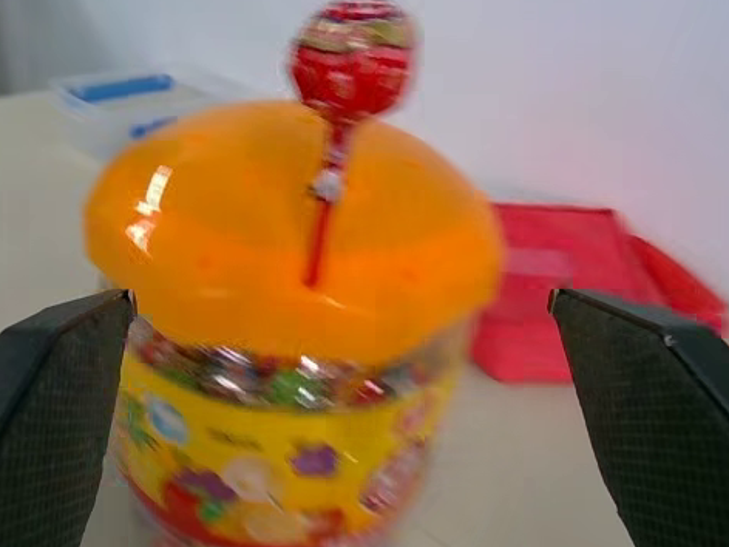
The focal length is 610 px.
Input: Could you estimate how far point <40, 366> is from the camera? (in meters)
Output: Estimated at 0.067 meters.
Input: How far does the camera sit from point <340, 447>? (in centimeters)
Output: That's 20.9 centimeters.
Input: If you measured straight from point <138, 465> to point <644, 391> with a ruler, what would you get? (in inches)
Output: Estimated: 8.1 inches.
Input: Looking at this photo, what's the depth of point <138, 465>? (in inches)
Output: It's roughly 9.1 inches from the lens.
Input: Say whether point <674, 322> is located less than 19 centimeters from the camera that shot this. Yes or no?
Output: Yes.
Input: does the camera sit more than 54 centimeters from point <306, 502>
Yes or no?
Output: No.
